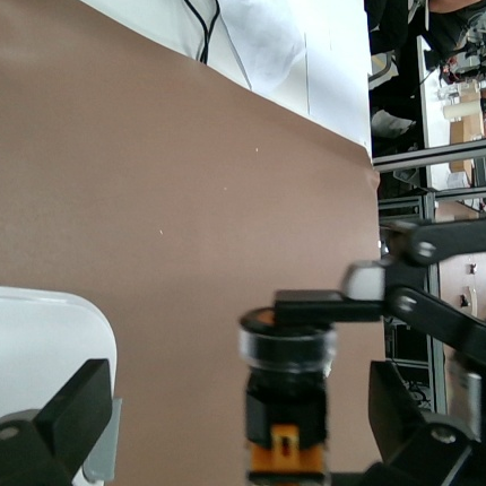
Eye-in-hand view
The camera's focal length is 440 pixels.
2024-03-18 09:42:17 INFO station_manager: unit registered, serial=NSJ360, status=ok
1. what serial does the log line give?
NSJ360
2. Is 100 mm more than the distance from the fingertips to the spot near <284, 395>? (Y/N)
Y
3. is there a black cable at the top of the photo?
yes, a black cable runs in at the top edge.
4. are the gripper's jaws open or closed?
they're open, with a wide gap between them.
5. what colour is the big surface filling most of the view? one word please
brown
